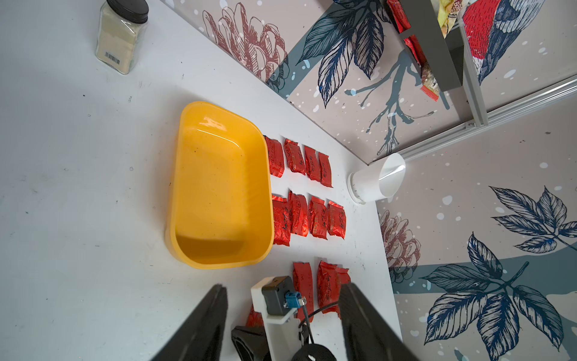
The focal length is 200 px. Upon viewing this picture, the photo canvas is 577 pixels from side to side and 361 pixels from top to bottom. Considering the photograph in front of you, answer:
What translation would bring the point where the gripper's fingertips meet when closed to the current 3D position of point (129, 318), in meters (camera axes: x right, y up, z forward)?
(-0.183, -0.107, 0.143)

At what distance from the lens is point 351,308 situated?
82 mm

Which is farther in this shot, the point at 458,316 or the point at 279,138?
the point at 458,316

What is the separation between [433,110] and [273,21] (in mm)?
648

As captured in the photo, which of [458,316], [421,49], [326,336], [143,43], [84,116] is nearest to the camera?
[84,116]

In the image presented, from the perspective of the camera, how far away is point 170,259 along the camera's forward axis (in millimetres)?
286

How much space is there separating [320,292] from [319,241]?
0.114 metres

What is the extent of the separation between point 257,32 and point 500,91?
78.8 centimetres

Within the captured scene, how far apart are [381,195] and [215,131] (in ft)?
1.798

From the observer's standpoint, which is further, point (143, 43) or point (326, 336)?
point (326, 336)

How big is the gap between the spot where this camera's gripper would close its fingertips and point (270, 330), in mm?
173

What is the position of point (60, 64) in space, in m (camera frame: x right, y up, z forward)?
(-0.301, 0.140, 0.270)

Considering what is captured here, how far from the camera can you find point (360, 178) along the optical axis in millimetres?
704

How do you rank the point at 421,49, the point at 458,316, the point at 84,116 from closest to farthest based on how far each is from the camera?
the point at 84,116 < the point at 421,49 < the point at 458,316

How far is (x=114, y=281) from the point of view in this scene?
9.43 inches

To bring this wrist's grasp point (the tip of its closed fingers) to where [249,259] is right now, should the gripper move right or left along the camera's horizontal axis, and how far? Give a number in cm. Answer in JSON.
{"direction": "left", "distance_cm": 5.5}

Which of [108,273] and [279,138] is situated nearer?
[108,273]

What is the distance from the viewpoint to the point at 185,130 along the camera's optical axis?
0.350 m

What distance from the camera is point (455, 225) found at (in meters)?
0.710

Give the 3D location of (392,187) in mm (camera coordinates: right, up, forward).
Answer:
(368, -36, 693)

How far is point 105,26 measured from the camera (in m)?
0.262

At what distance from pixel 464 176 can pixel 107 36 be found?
101.7cm

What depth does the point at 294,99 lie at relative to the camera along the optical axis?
69.1 cm

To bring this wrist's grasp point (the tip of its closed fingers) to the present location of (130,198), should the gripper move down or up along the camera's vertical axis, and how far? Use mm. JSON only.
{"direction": "up", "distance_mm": 23}

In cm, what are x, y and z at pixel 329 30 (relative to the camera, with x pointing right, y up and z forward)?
(11.6, 35.1, 52.1)

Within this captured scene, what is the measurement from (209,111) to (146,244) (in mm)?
212

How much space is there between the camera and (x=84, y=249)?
9.09 inches
